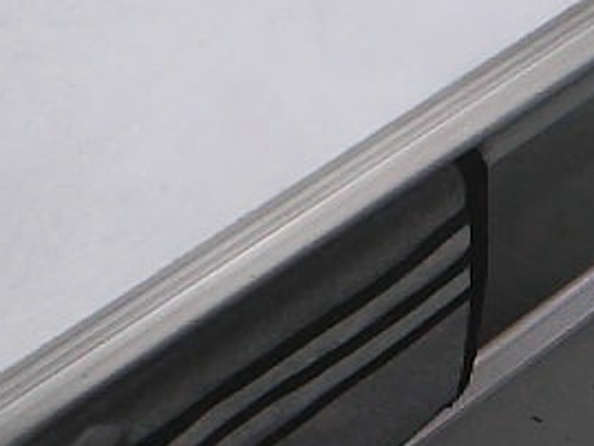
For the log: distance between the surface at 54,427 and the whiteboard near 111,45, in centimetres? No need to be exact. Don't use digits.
Ten centimetres.

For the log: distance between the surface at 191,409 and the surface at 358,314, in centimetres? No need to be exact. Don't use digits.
Eight centimetres.

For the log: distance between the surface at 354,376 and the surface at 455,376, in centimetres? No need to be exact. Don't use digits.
Twelve centimetres.

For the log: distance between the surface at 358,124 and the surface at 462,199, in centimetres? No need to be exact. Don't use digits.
Fifteen centimetres.

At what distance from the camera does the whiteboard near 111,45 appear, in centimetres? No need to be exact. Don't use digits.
Twenty-seven centimetres.

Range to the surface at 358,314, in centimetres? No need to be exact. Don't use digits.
Forty-six centimetres.

